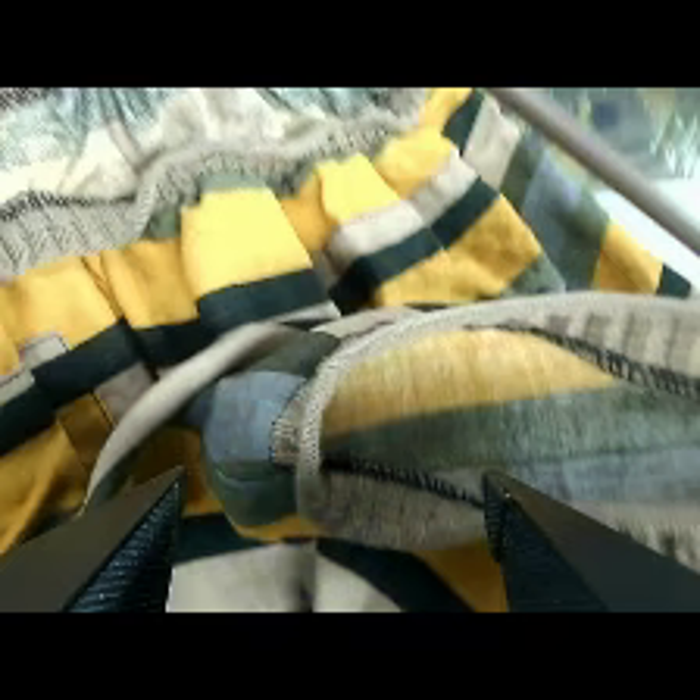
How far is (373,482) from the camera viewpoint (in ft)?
0.671

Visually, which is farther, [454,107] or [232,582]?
[454,107]

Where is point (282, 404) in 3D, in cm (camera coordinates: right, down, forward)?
(-1.1, 1.1, 19.8)

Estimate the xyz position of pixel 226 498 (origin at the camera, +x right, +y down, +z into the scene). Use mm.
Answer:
(-27, 36, 201)

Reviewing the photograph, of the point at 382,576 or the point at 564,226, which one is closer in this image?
the point at 382,576

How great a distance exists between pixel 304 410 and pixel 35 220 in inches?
4.23

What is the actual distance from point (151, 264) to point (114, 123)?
0.048 m

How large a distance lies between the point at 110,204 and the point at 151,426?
0.079m

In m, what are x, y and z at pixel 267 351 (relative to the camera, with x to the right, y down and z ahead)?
(-0.018, -0.004, 0.232)

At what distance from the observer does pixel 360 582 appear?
0.224m

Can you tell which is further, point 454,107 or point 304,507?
point 454,107

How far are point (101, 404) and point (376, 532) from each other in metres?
0.097

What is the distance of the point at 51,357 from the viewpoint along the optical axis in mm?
232

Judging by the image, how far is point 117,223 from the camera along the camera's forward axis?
0.246 m

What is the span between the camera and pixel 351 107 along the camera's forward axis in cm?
31.9

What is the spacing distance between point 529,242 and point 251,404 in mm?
174

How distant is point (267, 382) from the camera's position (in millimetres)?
203

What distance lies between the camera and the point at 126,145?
0.823ft

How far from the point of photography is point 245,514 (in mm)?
202

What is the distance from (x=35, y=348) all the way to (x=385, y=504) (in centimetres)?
11.6

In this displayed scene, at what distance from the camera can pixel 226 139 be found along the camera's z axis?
0.272 meters
